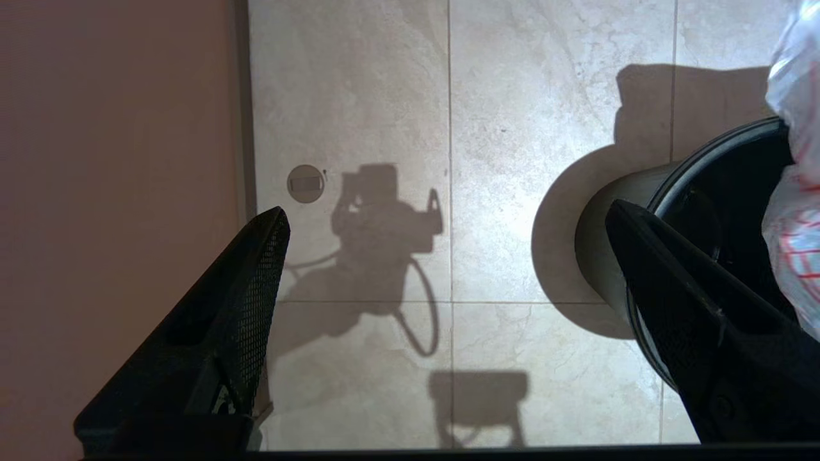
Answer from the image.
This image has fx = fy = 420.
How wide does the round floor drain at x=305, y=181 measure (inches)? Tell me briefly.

Looks like 2.3 inches.

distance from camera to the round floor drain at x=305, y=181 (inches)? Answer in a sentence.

It's 25.2 inches away.

